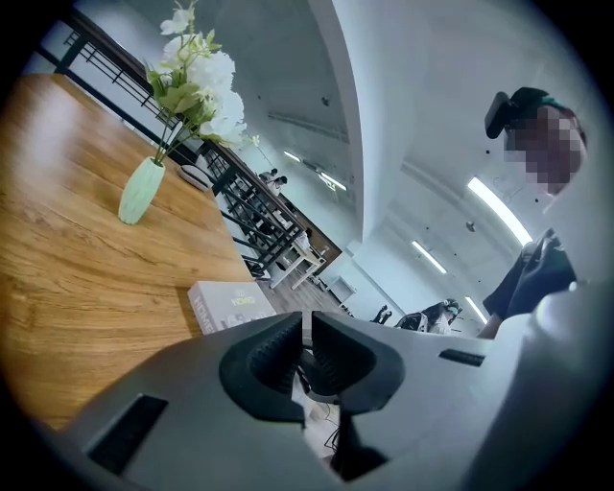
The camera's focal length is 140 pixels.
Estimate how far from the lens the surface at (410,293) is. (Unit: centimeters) The camera is 403.5 cm from the surface at (410,293).
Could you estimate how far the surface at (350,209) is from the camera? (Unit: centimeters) The surface at (350,209) sits about 559.2 cm away.
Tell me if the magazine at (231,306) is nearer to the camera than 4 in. No.
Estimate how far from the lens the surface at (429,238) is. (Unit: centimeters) Roughly 358.1 cm from the viewpoint.
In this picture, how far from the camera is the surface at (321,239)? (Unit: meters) Approximately 5.889 m.
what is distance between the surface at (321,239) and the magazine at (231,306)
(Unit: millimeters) About 5723 mm, straight-line.
